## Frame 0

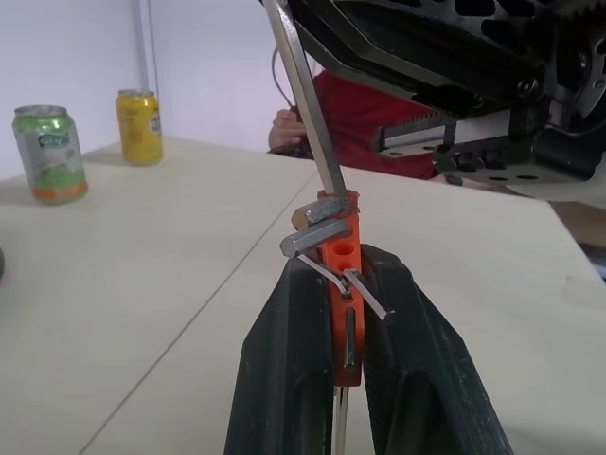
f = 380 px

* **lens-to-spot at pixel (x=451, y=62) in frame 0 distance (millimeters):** 86
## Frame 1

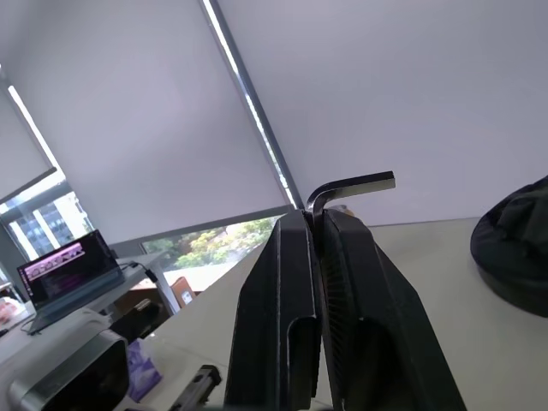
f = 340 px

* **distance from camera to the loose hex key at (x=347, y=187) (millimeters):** 97
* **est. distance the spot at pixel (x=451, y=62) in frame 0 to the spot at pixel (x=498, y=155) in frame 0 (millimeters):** 28
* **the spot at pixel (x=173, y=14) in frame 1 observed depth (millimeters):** 858
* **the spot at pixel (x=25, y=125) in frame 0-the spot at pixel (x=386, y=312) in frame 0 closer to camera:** spot at pixel (x=386, y=312) in frame 0
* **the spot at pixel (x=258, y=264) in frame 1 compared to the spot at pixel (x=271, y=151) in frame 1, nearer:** spot at pixel (x=258, y=264) in frame 1
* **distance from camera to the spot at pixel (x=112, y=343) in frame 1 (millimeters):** 148
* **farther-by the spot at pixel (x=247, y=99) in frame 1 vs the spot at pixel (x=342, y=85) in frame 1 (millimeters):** 160
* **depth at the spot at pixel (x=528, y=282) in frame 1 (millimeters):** 320
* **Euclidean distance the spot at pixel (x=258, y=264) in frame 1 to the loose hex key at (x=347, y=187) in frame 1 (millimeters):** 38
